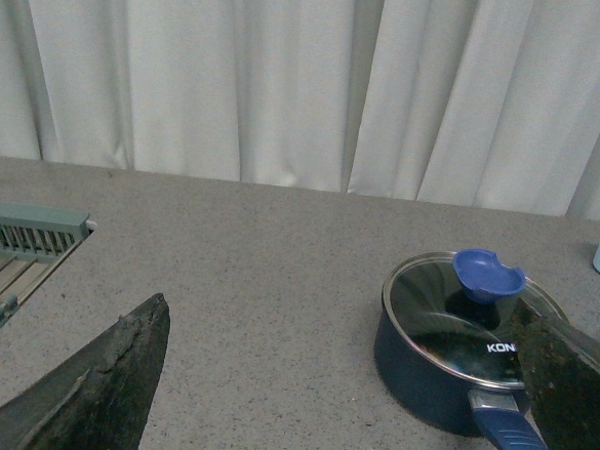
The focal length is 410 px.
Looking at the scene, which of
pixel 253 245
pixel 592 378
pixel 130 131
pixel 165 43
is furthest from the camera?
pixel 130 131

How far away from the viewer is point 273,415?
1.207ft

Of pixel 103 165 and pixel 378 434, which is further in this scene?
pixel 103 165

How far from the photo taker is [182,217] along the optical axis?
641 mm

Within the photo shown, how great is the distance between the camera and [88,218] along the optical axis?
0.625 m

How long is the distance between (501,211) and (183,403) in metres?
0.613

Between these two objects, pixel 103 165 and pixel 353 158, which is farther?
pixel 103 165

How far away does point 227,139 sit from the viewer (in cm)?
71.3

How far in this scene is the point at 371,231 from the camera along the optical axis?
64.5cm

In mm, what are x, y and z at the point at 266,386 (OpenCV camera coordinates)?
(-33, 157, 393)

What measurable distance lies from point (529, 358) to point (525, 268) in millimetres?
571

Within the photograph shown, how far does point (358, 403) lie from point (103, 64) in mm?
650

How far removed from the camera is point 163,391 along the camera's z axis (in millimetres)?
382

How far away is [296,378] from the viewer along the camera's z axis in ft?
1.322

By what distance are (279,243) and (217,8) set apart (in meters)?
0.357

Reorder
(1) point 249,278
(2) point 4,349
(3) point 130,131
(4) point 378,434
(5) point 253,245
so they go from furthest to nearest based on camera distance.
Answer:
(3) point 130,131 > (5) point 253,245 > (1) point 249,278 > (2) point 4,349 > (4) point 378,434

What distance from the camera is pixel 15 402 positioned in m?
0.064

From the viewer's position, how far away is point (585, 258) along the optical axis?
2.039ft

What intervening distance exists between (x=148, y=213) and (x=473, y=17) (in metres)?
0.561

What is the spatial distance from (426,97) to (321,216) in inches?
9.85

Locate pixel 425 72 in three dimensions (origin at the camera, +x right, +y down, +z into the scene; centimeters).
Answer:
(19.1, -23.3, 62.9)

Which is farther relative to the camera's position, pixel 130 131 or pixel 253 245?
pixel 130 131

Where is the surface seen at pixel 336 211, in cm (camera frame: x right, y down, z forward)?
(6.2, -2.2, 68.7)
